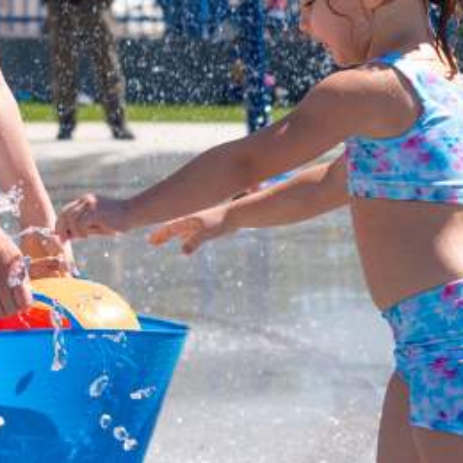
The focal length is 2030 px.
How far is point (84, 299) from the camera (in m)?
3.414
